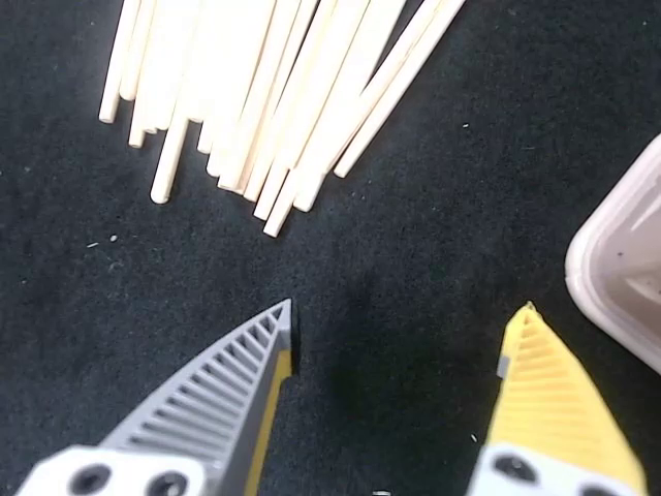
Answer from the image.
> Compute the depth of pixel column 17, row 434 in camera coordinates.
[a] 27.9 centimetres [b] 19.6 centimetres
b
> Please tell me the depth of pixel column 320, row 209 as seen from the camera.
[a] 18.4 centimetres [b] 30.7 centimetres
a
> What's the depth of pixel column 540, row 48 in this frame?
[a] 17.6 centimetres [b] 11.2 centimetres
a
